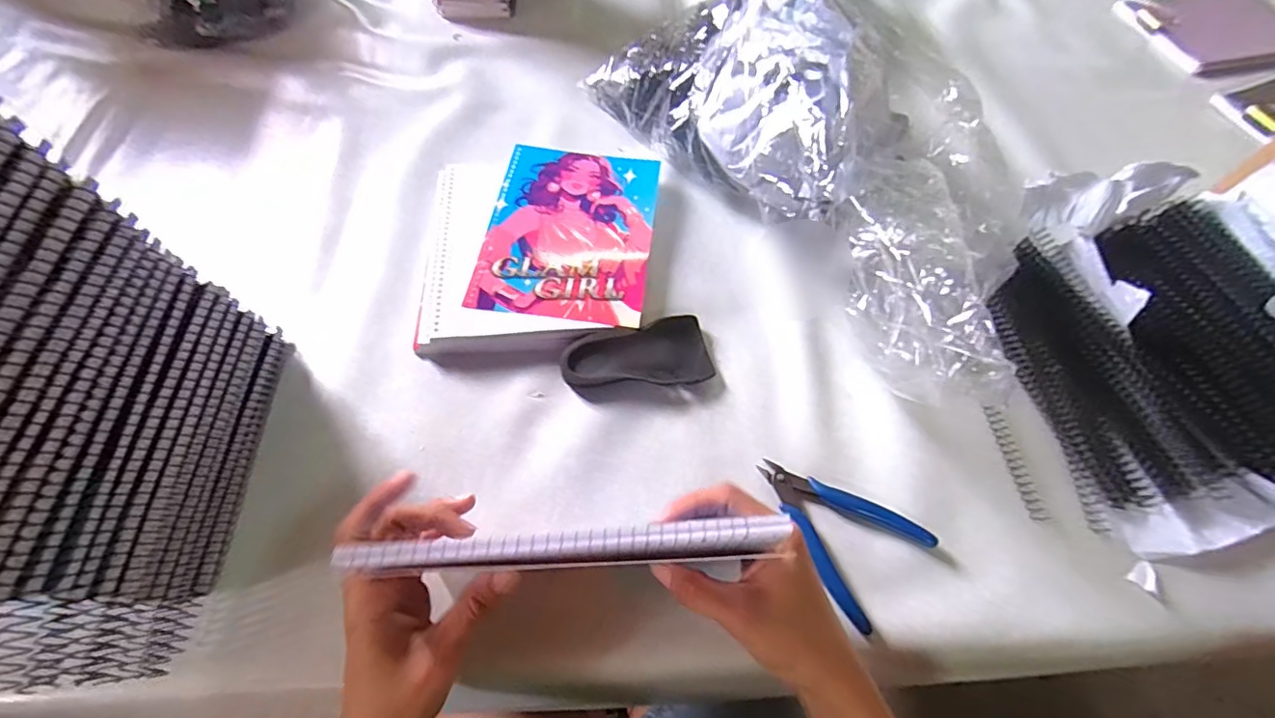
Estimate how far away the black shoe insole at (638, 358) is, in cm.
43.8
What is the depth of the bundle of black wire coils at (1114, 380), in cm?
43.6
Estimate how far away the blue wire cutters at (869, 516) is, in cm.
38.4
